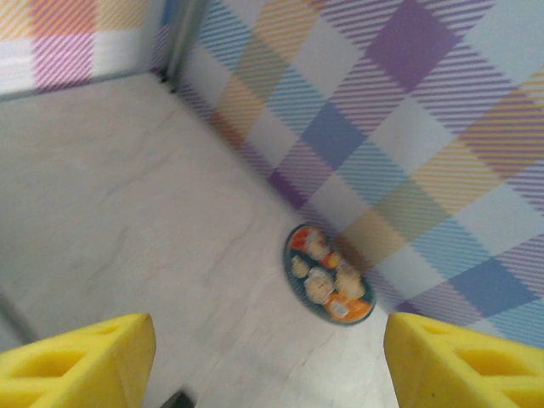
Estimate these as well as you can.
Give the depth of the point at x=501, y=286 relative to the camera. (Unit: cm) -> 51.4 cm
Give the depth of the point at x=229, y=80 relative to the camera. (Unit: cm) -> 62.5 cm
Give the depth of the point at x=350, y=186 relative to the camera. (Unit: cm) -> 58.3 cm
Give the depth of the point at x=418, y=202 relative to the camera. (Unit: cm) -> 52.9 cm
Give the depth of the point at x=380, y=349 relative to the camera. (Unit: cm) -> 50.9 cm
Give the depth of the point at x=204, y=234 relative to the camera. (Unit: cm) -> 47.8 cm
